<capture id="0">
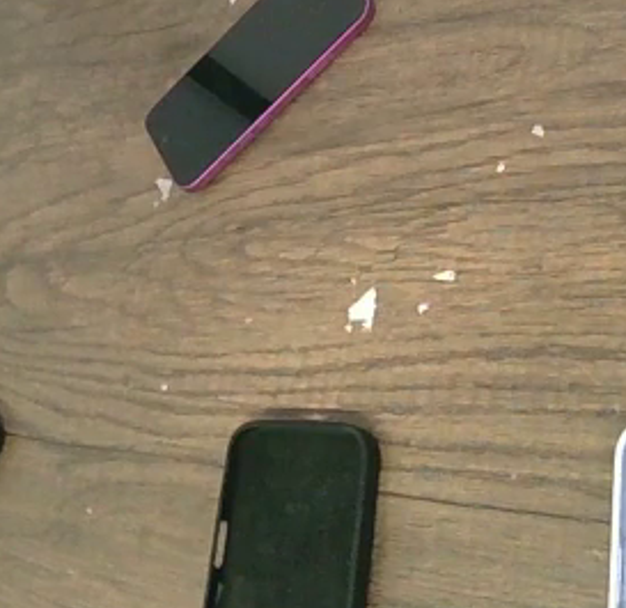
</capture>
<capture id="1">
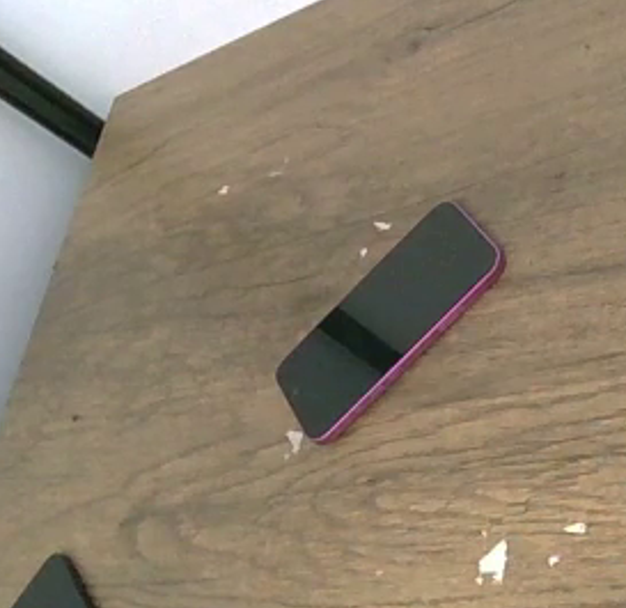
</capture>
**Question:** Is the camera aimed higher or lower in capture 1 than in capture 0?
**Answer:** higher

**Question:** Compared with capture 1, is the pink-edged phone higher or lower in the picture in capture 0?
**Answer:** higher

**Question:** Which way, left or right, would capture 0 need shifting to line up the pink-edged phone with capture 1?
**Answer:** right

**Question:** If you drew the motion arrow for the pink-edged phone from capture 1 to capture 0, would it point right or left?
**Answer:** left

